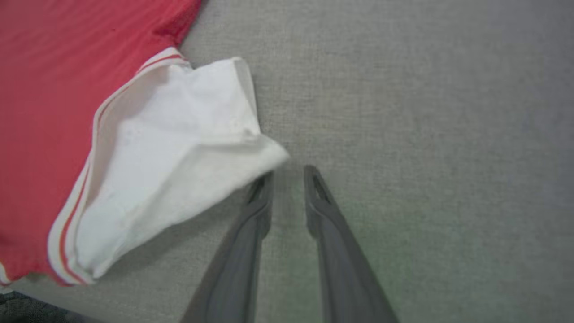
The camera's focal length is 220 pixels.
Operator: Tell me the distance between the camera and point x=57, y=19. Roughly is fine.
Robot: Point x=57, y=19 has a depth from the camera of 18 centimeters.
Operator: Next, the distance between point x=112, y=19 and point x=276, y=33. Roughly is fine.
Robot: The segment joining point x=112, y=19 and point x=276, y=33 has a length of 14 centimeters.
Operator: How far is it from point x=404, y=44 over to point x=417, y=21? Roughly is fine.
Robot: From point x=404, y=44 to point x=417, y=21 it is 2 centimeters.
